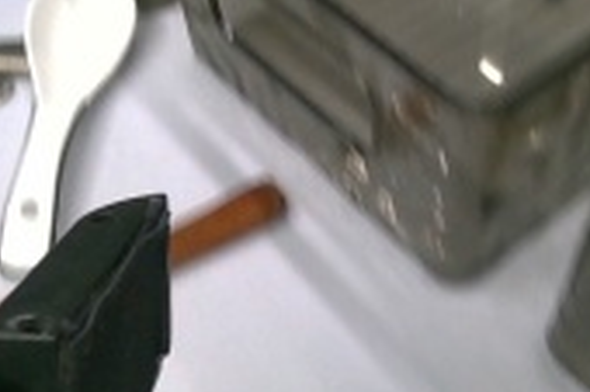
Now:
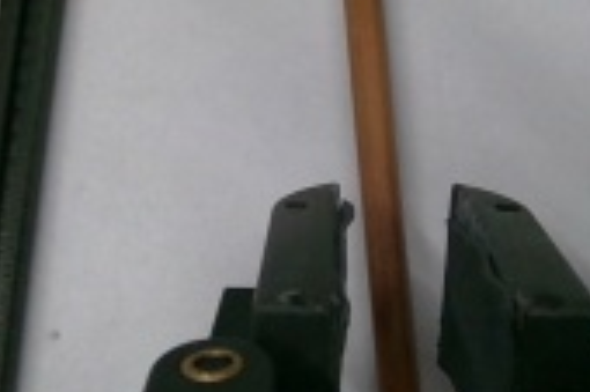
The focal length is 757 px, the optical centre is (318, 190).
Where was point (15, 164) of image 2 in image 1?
out of view
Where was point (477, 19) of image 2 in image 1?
out of view
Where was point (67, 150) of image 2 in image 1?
out of view
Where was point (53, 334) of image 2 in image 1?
out of view
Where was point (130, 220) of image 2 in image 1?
out of view
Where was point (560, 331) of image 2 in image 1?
on the gripper
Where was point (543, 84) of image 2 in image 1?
out of view
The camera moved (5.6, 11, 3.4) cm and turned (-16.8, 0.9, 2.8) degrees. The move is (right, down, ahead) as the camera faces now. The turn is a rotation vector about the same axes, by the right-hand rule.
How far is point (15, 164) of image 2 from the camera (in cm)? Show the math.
Same point in image 1: out of view, so can't triangulate
Depth by eye ≈ 13.3 cm
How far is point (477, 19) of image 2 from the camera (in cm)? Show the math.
Same point in image 1: out of view, so can't triangulate
Depth by eye ≈ 13.9 cm
